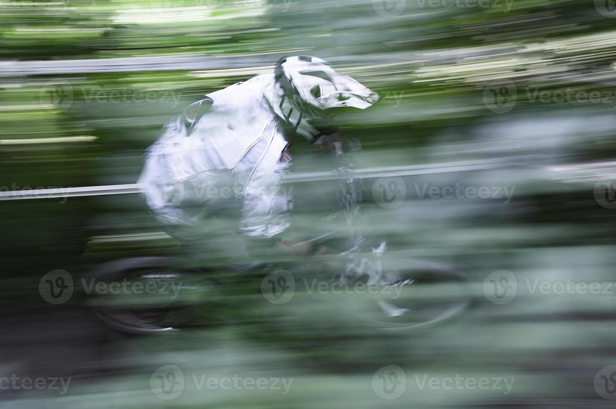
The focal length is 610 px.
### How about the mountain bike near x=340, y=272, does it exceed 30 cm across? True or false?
True.

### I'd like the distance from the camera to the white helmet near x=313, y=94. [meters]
2.609 m.

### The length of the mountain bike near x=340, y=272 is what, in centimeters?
150.3 cm.

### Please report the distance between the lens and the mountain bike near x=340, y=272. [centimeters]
245.4 cm.

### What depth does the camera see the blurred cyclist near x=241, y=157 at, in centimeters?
271.3 cm.

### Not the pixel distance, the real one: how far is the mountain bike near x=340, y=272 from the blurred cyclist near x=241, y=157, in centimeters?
69.7 cm.

